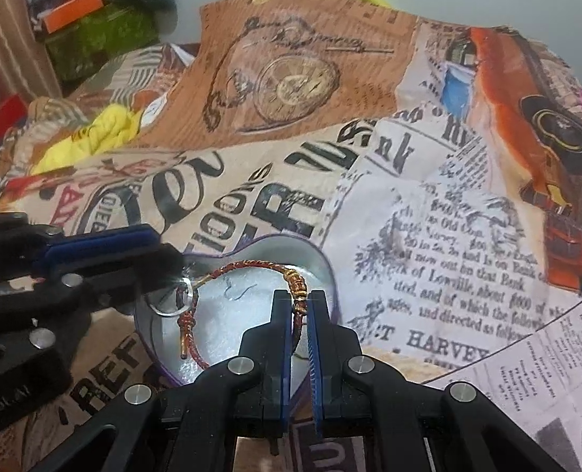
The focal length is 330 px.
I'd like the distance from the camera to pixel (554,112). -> It's 36.4 centimeters away.
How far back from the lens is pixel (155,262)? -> Looks like 11.7 centimeters.
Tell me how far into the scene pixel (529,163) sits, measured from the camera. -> Approximately 34.9 centimeters.
